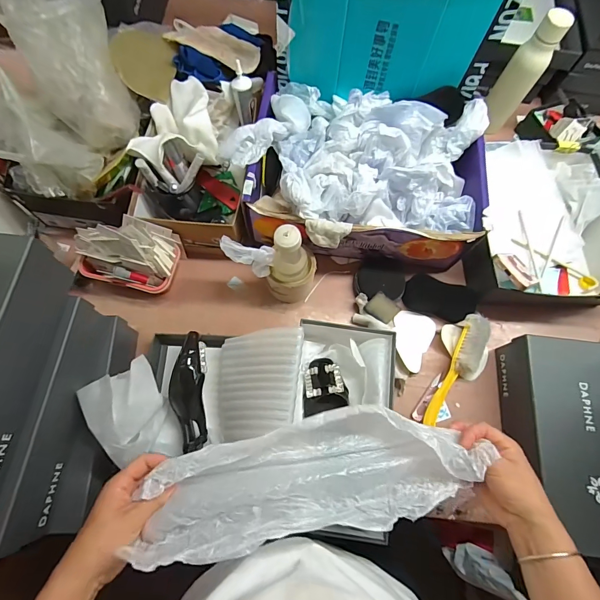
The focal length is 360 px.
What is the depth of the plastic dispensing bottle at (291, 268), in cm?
60.1
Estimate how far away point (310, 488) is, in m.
0.374
